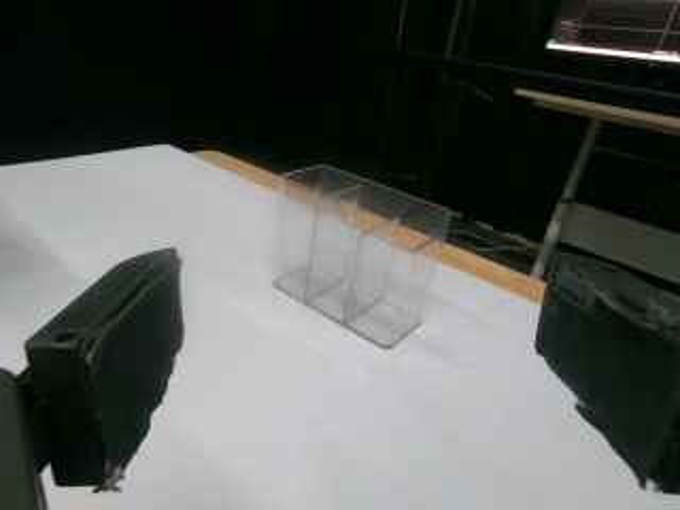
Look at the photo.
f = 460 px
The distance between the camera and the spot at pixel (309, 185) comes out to 1.3 feet.
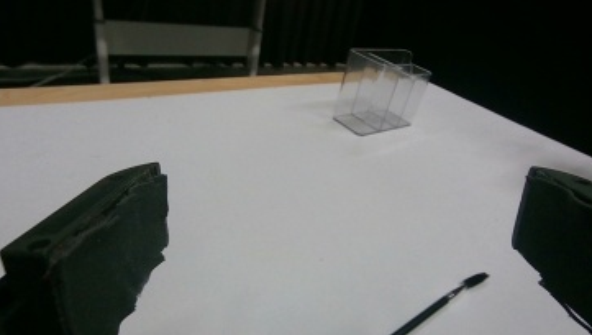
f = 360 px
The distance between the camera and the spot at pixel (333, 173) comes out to 1.3 feet.
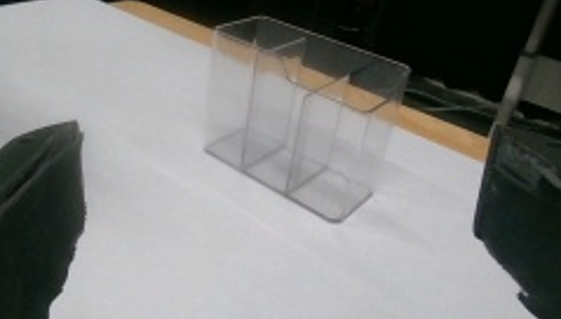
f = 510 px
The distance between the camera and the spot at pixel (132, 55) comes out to 1.8 feet.
